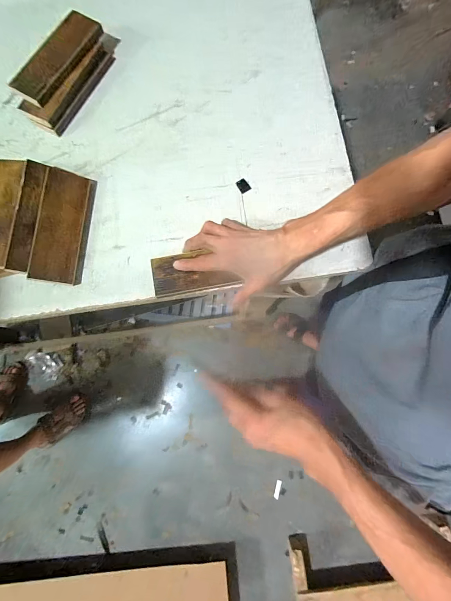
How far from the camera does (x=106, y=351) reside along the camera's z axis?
1.263 metres

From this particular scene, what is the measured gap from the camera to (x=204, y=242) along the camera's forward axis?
40.6 cm

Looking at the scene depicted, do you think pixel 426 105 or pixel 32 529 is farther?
pixel 426 105

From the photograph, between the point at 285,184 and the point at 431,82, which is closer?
the point at 285,184

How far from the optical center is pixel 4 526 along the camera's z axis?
1.166m

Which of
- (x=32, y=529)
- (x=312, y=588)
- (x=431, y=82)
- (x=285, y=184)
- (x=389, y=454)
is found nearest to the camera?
(x=389, y=454)

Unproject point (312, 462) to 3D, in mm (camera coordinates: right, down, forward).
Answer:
(98, 183, 323)

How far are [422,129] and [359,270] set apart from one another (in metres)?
1.551

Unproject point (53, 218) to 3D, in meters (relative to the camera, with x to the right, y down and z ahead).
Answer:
(-0.263, -0.126, 0.440)

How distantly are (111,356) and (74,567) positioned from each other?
2.712 feet

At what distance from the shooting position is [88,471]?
1.202 metres

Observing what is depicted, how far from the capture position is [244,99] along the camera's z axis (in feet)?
1.665

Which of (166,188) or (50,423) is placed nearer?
(166,188)

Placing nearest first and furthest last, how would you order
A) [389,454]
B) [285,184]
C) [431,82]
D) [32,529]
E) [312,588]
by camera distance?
[389,454] → [285,184] → [312,588] → [32,529] → [431,82]

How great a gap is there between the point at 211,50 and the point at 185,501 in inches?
55.87

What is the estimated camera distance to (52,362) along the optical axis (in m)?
1.269

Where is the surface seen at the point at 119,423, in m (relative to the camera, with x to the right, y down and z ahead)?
(-0.451, 0.524, 1.228)

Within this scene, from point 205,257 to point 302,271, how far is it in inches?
6.45

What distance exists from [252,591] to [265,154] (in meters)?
1.466

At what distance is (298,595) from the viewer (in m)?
1.014

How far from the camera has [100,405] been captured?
1222mm

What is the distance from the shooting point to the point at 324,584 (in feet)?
3.428

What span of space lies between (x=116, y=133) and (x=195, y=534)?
1356mm
